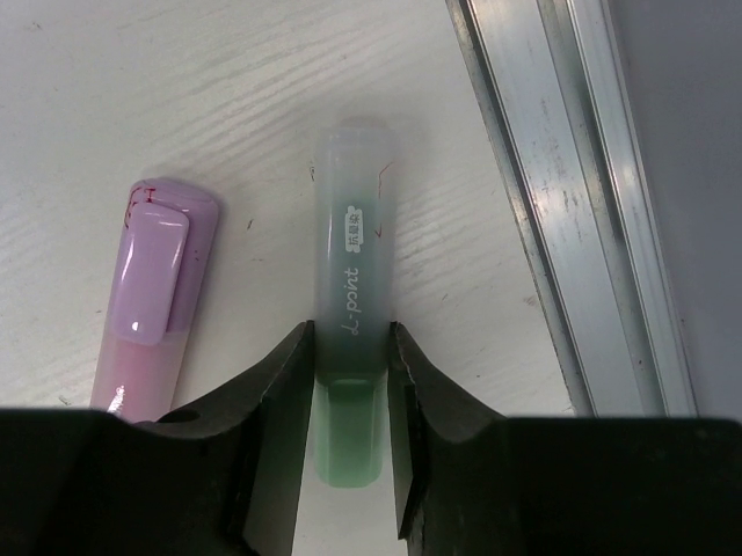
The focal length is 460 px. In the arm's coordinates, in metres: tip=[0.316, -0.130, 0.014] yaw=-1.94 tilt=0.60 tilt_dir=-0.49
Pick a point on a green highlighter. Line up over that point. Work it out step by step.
Green highlighter: pixel (354, 155)
Spot straight below the gripper: (352, 335)
Gap right in the picture ~ 0.000 m
Gap up in the picture ~ 0.057 m
Picture right, in the arm's axes = (cos(yaw), sin(yaw)) = (cos(-1.94), sin(-1.94)) = (-0.361, -0.933)
Picture up, in the arm's axes = (-sin(yaw), cos(yaw)) = (0.933, -0.361)
Move = gap right * picture right + gap up * picture up = 0.000 * (-0.361, -0.933) + 0.057 * (0.933, -0.361) = (0.053, -0.021) m
Goal = tip + move = (0.316, -0.130) + (0.053, -0.021) = (0.369, -0.151) m
Distance to move = sqrt(0.053**2 + (-0.021)**2) = 0.057 m
Lined up before the move (within 0.02 m)? 0.057 >= 0.02, so no
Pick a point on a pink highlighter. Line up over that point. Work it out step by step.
Pink highlighter: pixel (171, 217)
Spot straight below the gripper: (352, 335)
Gap right in the picture ~ -0.049 m
Gap up in the picture ~ 0.041 m
Picture right, in the arm's axes = (cos(yaw), sin(yaw)) = (cos(-1.94), sin(-1.94)) = (-0.361, -0.933)
Picture up, in the arm's axes = (-sin(yaw), cos(yaw)) = (0.933, -0.361)
Move = gap right * picture right + gap up * picture up = -0.049 * (-0.361, -0.933) + 0.041 * (0.933, -0.361) = (0.056, 0.031) m
Goal = tip + move = (0.316, -0.130) + (0.056, 0.031) = (0.372, -0.099) m
Distance to move = sqrt(0.056**2 + 0.031**2) = 0.064 m
Lined up before the move (within 0.02 m)? 0.064 >= 0.02, so no
